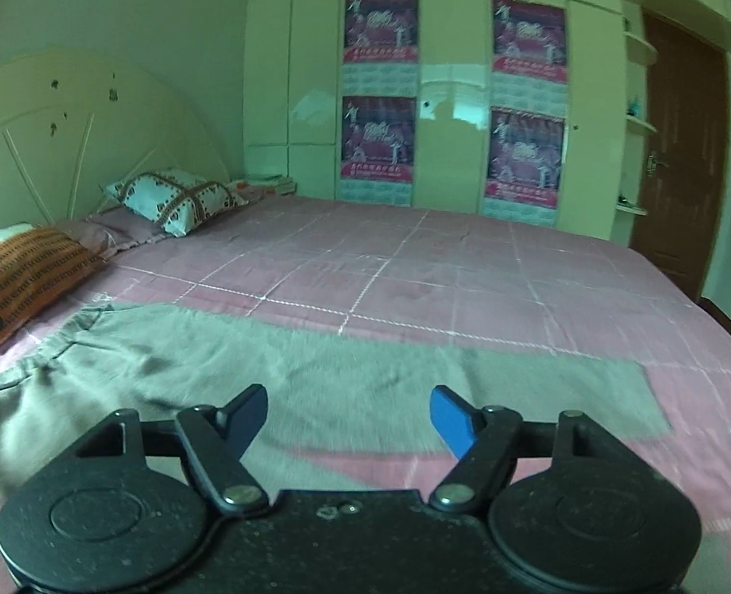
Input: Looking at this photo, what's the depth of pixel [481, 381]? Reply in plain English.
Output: That's 41.3 cm.
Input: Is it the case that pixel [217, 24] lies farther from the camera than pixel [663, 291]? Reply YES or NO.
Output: YES
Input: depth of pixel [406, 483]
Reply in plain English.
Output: 28.4 cm from the camera.
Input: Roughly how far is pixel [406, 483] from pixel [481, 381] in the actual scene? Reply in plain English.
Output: About 17.6 cm apart.
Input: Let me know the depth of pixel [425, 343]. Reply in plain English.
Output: The camera is 48.4 cm from pixel [425, 343].
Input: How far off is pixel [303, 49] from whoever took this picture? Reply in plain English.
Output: The camera is 152.7 cm from pixel [303, 49].
